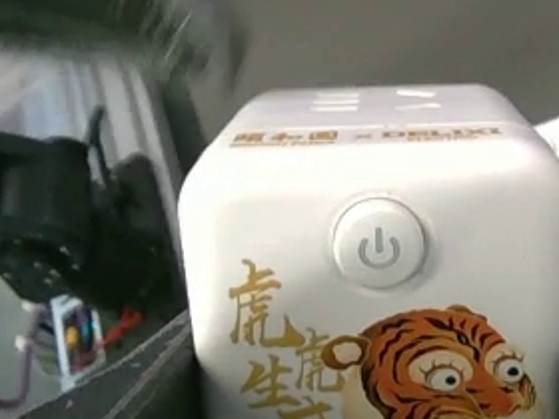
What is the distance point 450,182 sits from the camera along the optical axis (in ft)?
0.342

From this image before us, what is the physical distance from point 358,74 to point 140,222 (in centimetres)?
19.4

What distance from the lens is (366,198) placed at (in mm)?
106

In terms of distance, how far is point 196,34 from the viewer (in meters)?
0.139

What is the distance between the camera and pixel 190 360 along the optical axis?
0.390 feet

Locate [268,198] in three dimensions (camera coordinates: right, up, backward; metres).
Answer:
(-0.001, 0.001, -0.107)

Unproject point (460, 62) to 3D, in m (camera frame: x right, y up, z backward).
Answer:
(0.120, 0.098, -0.509)

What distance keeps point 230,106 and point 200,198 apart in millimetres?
518

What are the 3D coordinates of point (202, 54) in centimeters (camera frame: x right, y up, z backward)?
(-1.3, 2.7, -14.0)

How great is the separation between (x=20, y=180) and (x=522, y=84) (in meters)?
0.308

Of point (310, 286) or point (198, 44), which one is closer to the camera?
point (310, 286)

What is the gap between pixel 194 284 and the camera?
0.373ft

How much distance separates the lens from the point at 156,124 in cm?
65.5

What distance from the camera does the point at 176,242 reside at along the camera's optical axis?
595 millimetres

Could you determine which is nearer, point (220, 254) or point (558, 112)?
point (220, 254)

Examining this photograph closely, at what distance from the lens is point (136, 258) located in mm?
558

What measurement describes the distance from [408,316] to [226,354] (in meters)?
0.027

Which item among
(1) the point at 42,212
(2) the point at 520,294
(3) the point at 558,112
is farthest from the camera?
(1) the point at 42,212

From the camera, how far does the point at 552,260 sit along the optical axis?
0.347 ft

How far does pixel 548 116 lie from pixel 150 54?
36.2 centimetres

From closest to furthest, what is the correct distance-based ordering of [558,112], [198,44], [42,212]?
[198,44]
[558,112]
[42,212]

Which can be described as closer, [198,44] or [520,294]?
[520,294]

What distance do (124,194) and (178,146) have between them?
5.7cm
